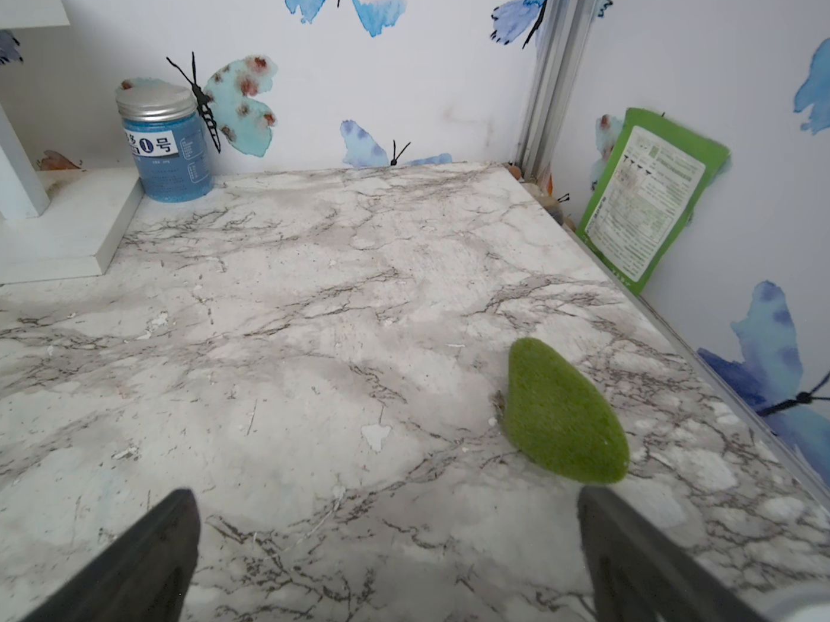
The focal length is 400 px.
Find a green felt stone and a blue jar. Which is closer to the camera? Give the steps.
Green felt stone: at (560, 422), depth ≈ 19.5 cm
Blue jar: at (157, 106), depth ≈ 33.5 cm
Compare the depths: 19.5 < 33.5
Answer: green felt stone
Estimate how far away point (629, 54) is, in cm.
38.1
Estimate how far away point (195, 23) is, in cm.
36.6
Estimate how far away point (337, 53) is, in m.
0.405
